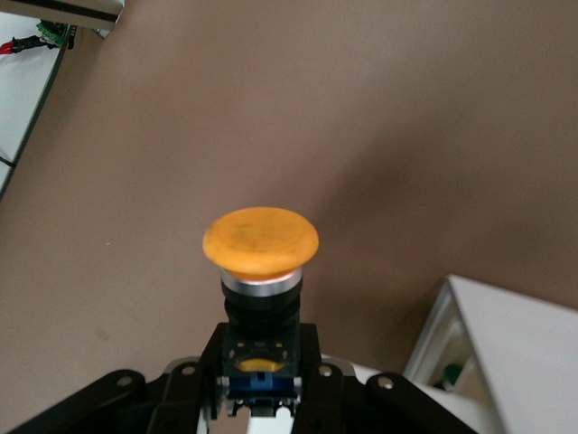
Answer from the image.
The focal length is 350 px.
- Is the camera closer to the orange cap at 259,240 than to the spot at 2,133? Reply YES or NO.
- YES
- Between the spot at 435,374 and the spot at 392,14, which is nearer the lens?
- the spot at 392,14
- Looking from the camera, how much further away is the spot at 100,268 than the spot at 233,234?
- 50.6 cm
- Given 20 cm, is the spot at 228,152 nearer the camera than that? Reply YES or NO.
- NO
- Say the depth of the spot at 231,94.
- 46.0 cm
